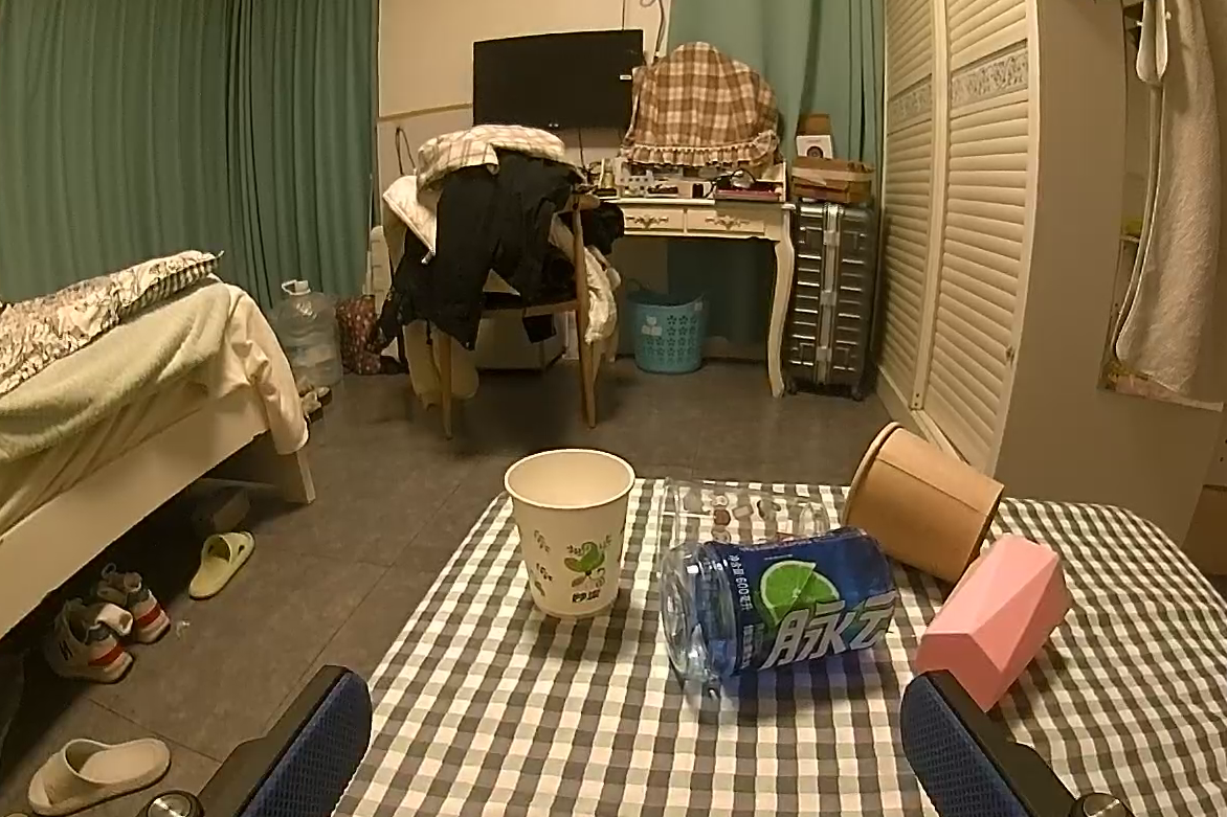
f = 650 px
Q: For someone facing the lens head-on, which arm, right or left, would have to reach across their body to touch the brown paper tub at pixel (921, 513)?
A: right
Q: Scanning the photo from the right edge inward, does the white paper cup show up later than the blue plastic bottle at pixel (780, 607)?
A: yes
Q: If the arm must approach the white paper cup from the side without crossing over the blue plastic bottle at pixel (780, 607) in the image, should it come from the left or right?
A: left
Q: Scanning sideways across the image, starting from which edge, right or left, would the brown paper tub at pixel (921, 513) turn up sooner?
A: right
